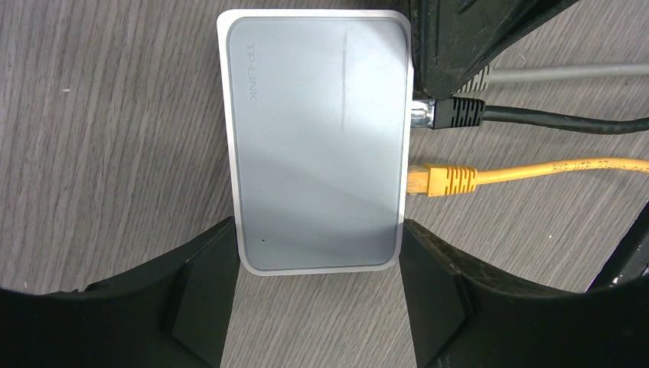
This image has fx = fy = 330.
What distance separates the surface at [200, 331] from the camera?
About 99 millimetres from the camera.
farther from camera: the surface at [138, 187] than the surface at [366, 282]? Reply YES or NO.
NO
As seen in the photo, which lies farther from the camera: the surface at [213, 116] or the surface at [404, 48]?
It would be the surface at [213, 116].
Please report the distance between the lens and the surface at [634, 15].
About 155 millimetres.
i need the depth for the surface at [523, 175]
About 156 millimetres from the camera.
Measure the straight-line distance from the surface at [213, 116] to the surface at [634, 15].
About 200 millimetres.
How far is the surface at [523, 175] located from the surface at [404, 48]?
Close to 88 millimetres.
